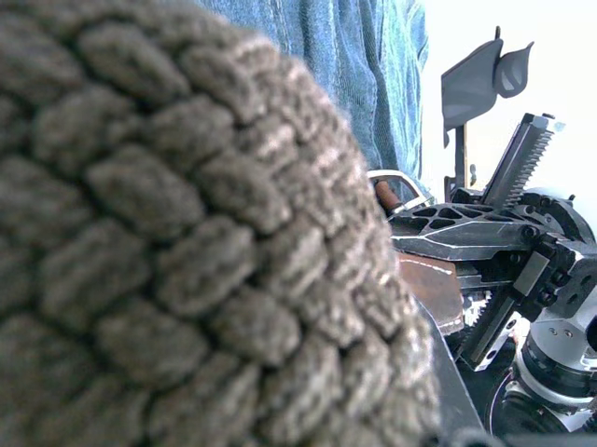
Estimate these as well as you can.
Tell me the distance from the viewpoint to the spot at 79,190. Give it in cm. Around 5.0 cm.
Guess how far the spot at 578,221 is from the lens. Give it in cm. Around 14.6 cm.
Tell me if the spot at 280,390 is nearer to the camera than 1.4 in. No.
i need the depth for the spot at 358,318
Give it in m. Around 0.066 m.
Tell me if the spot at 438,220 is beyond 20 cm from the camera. No.
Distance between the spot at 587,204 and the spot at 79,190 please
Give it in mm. Around 186 mm.
